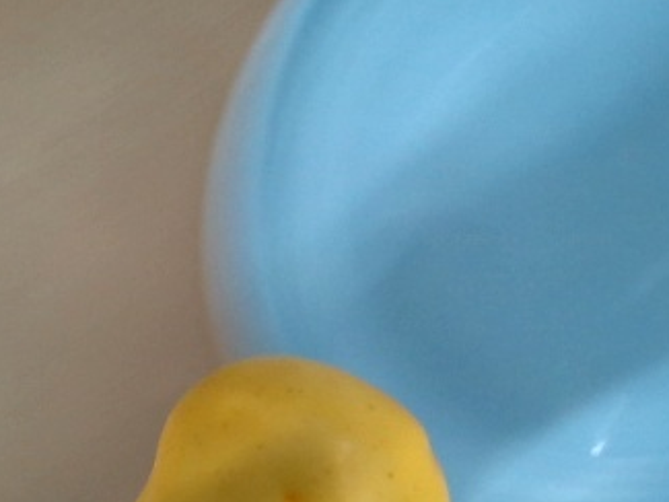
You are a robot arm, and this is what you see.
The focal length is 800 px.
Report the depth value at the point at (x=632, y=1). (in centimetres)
Maybe 18.4 cm.
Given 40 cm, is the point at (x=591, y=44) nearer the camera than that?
Yes
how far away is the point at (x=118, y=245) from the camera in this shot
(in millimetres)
221 mm from the camera.
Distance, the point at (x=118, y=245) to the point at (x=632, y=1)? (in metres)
Approximately 0.143 m.
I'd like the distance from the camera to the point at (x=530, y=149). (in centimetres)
19.7 cm.
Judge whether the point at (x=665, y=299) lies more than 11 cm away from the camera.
Yes
